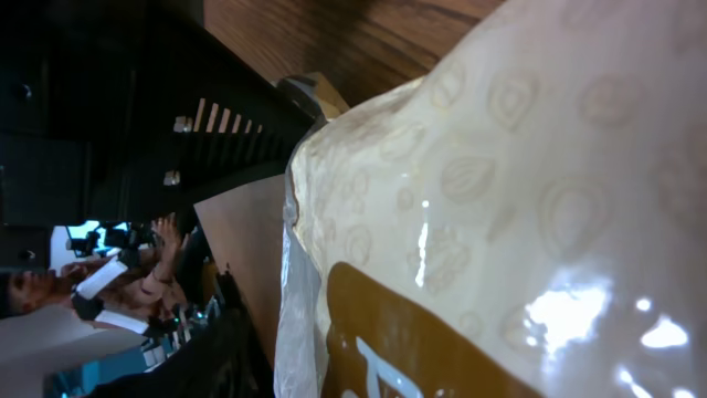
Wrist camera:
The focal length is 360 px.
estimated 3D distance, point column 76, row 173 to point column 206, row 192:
4.6 cm.
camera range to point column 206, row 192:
13.5 cm.
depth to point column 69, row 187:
9.3 cm.
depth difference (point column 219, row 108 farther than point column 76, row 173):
3.2 cm.
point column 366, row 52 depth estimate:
15.0 cm.
